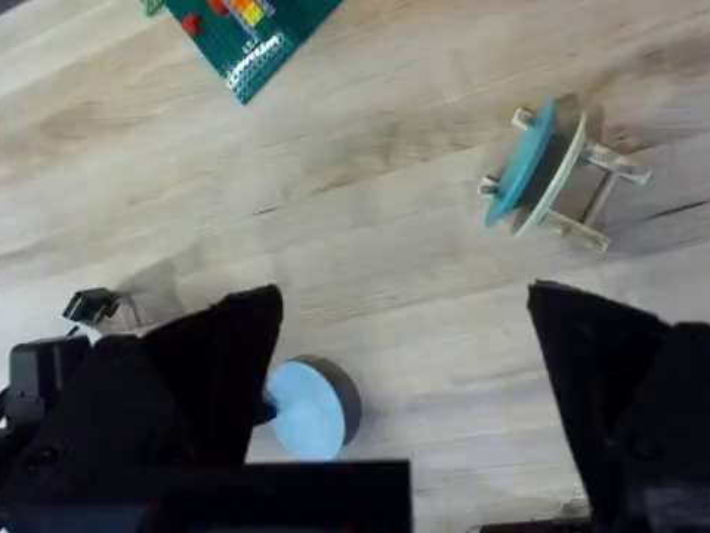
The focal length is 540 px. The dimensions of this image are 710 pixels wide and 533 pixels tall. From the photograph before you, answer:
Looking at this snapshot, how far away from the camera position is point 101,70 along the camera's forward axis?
2.114ft

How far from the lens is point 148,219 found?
0.655m

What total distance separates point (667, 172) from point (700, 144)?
0.033 meters

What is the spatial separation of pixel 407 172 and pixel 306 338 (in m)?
0.214

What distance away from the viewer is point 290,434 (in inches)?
24.52

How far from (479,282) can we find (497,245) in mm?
41

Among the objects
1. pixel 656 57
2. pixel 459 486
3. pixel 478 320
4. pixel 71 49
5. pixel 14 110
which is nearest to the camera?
pixel 656 57

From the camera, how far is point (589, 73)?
1.490 feet

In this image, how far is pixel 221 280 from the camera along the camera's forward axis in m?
0.632

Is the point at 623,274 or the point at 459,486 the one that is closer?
the point at 623,274

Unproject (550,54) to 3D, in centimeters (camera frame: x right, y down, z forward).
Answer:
(17.3, -18.8, 46.3)

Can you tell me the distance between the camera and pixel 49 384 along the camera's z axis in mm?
559

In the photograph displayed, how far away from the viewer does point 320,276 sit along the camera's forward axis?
0.584m

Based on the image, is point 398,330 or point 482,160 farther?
point 398,330

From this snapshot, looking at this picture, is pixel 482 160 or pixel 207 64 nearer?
pixel 482 160

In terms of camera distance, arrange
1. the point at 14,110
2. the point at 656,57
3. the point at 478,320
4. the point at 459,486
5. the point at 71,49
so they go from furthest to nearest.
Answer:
the point at 14,110 > the point at 71,49 > the point at 459,486 > the point at 478,320 > the point at 656,57

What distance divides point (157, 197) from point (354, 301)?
0.264 m

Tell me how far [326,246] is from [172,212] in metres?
0.195

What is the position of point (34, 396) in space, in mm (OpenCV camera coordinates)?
(-307, 125, 551)

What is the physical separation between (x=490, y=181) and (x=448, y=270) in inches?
3.84

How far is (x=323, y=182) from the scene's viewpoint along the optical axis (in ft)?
1.852

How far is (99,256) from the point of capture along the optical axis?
69.1 centimetres

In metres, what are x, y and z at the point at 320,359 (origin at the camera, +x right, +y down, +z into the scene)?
(-0.037, 0.101, 0.600)
